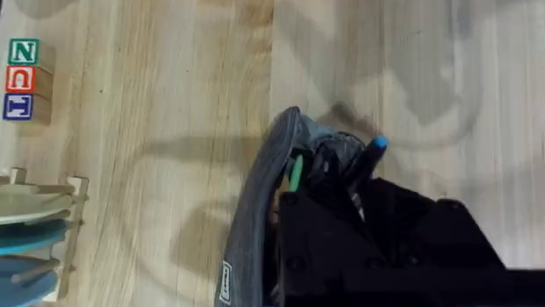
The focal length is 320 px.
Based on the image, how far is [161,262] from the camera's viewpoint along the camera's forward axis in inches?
13.63

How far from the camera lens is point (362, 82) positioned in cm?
38.5

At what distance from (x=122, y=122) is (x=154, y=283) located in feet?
0.593

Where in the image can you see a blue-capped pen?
(373, 153)

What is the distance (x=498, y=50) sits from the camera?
402 mm

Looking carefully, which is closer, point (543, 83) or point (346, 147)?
point (346, 147)

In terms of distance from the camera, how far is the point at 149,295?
0.341 meters

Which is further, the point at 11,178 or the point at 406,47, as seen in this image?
the point at 406,47

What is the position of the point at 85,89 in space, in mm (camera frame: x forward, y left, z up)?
(364, 212, 73)

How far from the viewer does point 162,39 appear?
14.83 inches

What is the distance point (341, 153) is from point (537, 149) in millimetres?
255

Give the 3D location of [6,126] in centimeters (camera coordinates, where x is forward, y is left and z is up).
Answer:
(35.4, 29.4, 3.0)

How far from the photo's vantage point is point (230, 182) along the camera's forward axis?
14.22 inches

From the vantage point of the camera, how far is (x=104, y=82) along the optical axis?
0.366 metres

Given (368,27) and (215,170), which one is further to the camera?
(368,27)

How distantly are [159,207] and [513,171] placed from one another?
417 millimetres

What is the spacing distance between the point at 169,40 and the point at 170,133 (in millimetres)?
110

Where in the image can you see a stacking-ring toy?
(32, 232)

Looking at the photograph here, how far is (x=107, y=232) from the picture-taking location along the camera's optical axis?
0.346 m
